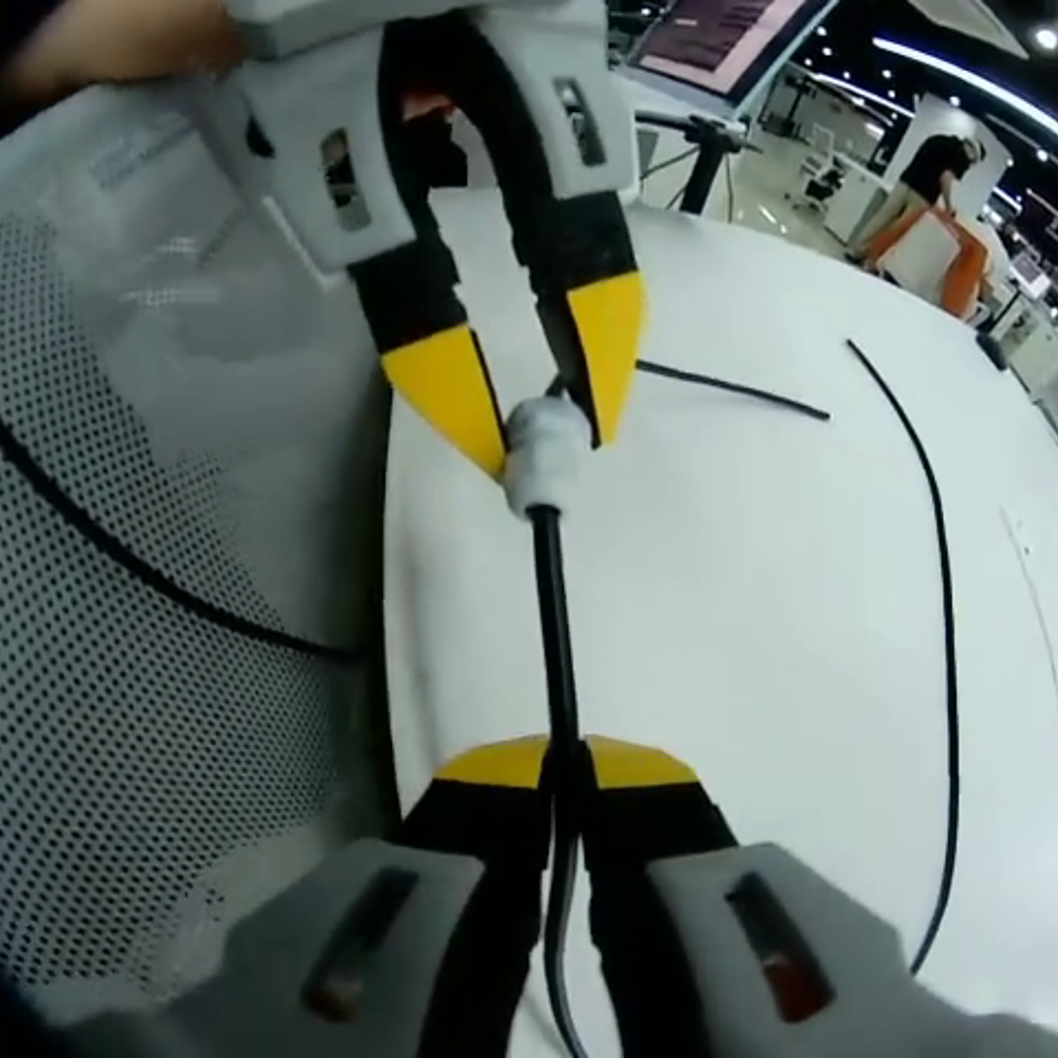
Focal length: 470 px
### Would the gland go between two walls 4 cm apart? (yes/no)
Yes.

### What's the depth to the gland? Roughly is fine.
The distance between the lens and the gland is 11 cm.

